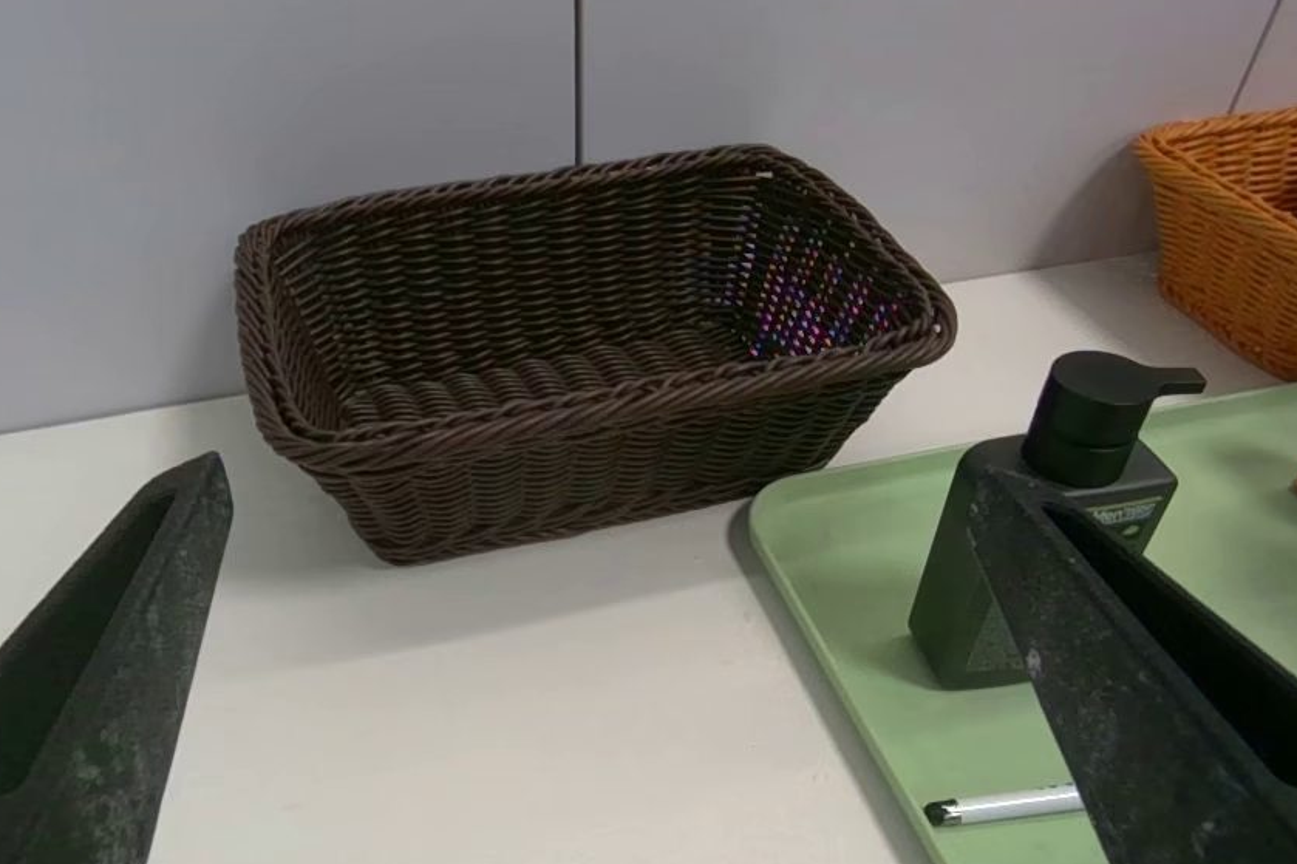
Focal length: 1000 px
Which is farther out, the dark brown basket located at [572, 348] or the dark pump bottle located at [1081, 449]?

The dark brown basket.

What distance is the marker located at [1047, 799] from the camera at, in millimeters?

346 mm.

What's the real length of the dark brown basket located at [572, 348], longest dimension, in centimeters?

29.3 cm.

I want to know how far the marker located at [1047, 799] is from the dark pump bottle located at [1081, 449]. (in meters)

0.124 m.

